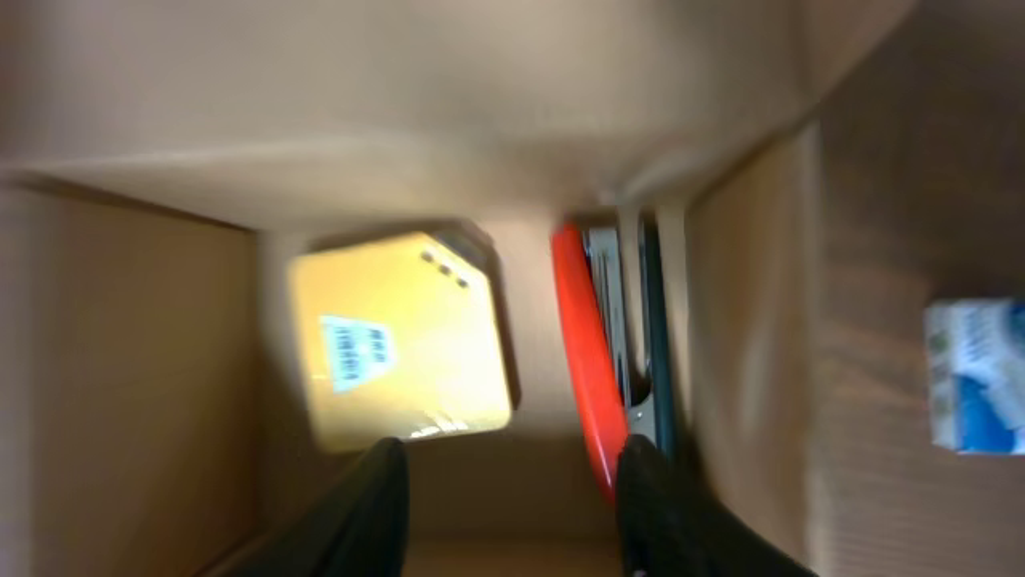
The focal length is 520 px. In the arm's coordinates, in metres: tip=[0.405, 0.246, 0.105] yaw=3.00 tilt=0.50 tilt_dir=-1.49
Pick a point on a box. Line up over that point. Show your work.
Box: pixel (972, 327)
Spot straight below the gripper: (543, 389)
Error right in the image ≈ 0.152 m
Error up in the image ≈ 0.028 m
Image right, in the arm's axes = (cos(yaw), sin(yaw)) = (cos(3.00), sin(3.00)) = (-0.990, 0.141)
Image up, in the arm's axes = (-sin(yaw), cos(yaw)) = (-0.141, -0.990)
Move = error right × image right + error up × image up = 0.152 × (-0.990, 0.141) + 0.028 × (-0.141, -0.990) = (-0.154, -0.006) m
Target = tip + move = (0.405, 0.246) + (-0.154, -0.006) = (0.251, 0.240) m
Length of the move = √((-0.154)² + (-0.006)²) = 0.154 m
Lined up before moving (within 0.02 m)? 0.154 ≥ 0.02, so no
